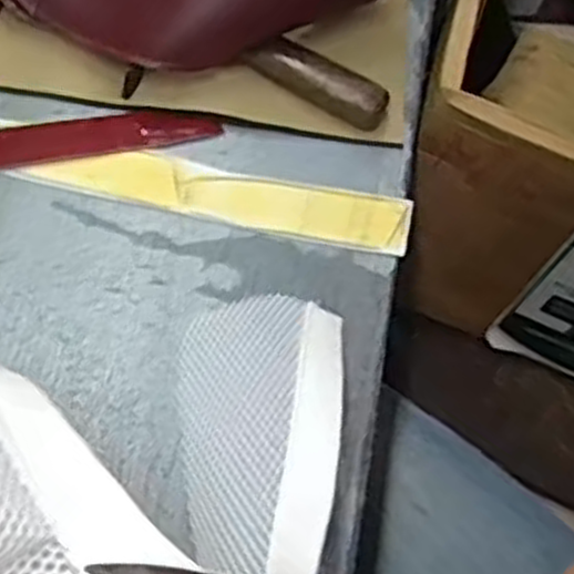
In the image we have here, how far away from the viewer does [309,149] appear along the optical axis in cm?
50.1

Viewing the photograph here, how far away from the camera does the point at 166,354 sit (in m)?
0.438

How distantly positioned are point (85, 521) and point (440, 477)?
0.353 metres

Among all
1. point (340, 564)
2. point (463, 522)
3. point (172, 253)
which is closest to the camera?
point (340, 564)

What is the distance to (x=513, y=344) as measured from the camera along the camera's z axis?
25.99 inches

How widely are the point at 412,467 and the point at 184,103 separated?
27.0 cm

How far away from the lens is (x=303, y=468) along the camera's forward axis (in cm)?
36.1

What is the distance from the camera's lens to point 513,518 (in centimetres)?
56.5

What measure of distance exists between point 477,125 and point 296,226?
117 mm

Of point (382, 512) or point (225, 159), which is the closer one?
point (225, 159)

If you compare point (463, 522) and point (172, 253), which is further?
point (463, 522)

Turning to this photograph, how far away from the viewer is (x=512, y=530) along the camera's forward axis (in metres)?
0.559

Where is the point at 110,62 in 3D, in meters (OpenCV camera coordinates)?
(-0.102, -0.129, 0.492)

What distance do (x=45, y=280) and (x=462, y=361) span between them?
0.338 meters

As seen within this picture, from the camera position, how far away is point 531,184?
0.526m

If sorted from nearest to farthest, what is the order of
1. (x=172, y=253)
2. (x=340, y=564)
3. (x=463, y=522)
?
(x=340, y=564) < (x=172, y=253) < (x=463, y=522)

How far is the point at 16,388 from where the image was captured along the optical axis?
0.318m

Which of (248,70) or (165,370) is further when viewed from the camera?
(248,70)

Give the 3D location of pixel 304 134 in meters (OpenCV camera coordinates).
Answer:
(0.009, -0.087, 0.501)

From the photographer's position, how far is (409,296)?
0.666m

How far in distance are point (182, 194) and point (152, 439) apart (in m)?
0.134

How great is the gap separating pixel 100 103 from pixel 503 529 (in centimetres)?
34.6

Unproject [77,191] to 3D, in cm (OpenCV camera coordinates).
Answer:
(-11.4, -5.2, 47.0)
